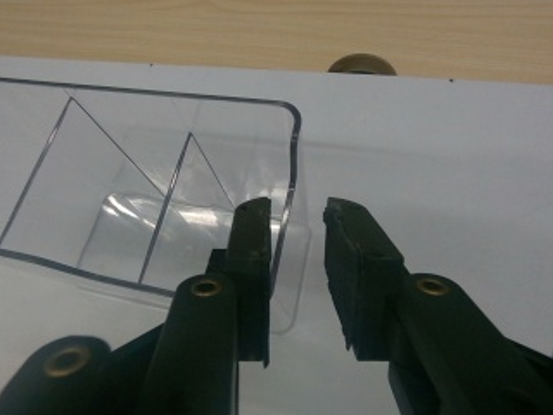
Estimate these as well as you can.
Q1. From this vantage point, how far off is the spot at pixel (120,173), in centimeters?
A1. 23.5

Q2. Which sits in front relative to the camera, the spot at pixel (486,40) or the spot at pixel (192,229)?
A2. spot at pixel (192,229)

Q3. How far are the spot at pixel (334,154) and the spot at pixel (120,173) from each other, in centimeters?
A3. 13.4

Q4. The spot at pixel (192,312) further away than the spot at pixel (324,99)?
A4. No.

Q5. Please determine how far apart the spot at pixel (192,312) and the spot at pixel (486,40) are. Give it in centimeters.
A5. 28.6

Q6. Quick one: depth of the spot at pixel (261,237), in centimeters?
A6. 8.7

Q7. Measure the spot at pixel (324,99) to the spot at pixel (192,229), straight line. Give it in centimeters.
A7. 11.3

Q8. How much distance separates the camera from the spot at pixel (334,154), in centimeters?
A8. 22.0

